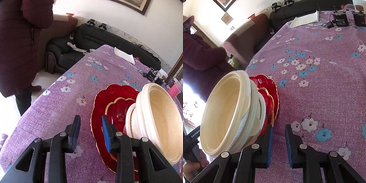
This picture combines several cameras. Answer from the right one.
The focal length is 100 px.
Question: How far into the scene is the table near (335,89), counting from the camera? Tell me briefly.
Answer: Looking through the camera, the table near (335,89) is about 16cm away.

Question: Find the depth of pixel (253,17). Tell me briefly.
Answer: From the viewpoint of this photo, pixel (253,17) is 136cm away.

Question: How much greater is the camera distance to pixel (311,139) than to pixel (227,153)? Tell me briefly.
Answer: The front-to-back separation from pixel (227,153) back to pixel (311,139) is 7cm.

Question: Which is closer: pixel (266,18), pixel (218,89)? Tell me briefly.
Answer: In the comparison between pixel (266,18) and pixel (218,89), the closer to the camera is pixel (218,89).

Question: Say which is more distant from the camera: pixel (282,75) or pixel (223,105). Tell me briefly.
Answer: Looking at pixel (282,75) and pixel (223,105), the one further back is pixel (282,75).

